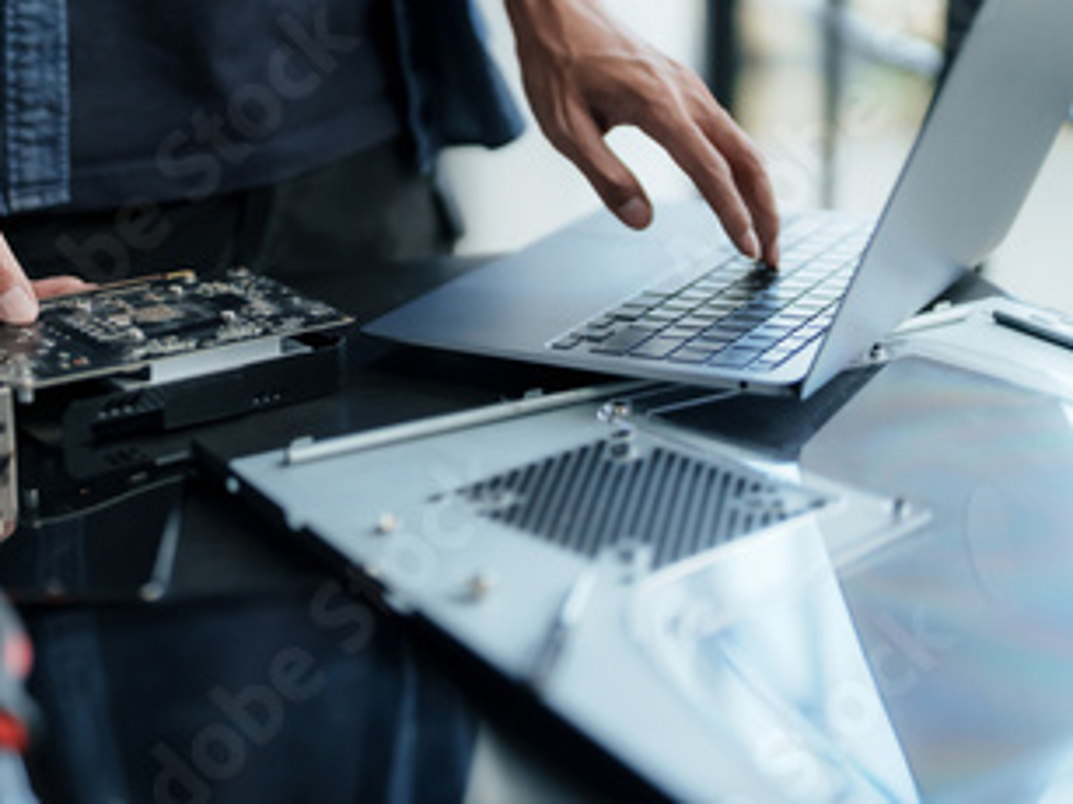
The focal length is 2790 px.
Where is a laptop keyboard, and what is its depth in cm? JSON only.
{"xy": [739, 305], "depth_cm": 138.0}
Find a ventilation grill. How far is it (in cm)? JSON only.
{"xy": [637, 501], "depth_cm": 115.3}
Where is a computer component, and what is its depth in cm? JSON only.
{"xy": [120, 379], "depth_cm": 126.8}
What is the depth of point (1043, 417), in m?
1.282
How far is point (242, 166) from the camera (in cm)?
160.1
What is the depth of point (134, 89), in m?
1.588
